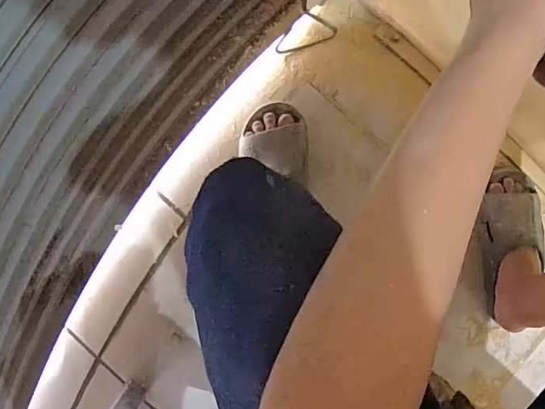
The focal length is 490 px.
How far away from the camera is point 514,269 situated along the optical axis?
64.0 cm

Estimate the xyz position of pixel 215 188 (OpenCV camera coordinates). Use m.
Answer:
(-0.035, -0.010, 0.288)

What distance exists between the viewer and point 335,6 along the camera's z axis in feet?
2.57

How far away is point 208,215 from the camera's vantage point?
0.939 feet

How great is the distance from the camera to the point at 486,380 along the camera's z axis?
28.93 inches

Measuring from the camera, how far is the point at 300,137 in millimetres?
747

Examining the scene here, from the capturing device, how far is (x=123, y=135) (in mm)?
624

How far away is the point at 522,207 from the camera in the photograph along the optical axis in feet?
2.21

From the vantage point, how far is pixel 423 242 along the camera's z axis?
8.08 inches

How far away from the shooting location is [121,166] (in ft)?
2.23
